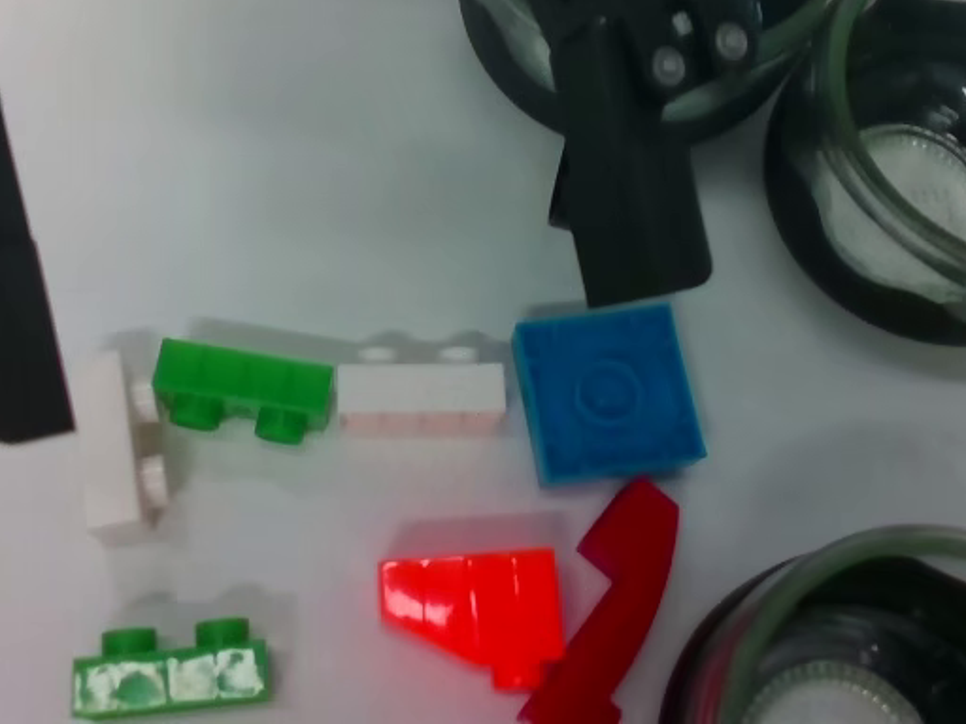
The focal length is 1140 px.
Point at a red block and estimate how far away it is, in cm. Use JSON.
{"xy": [489, 609], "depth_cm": 20.0}
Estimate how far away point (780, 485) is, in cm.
22.7
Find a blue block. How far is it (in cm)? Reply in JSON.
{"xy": [606, 398], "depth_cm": 22.0}
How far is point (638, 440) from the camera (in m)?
0.218
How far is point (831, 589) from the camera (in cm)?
20.0
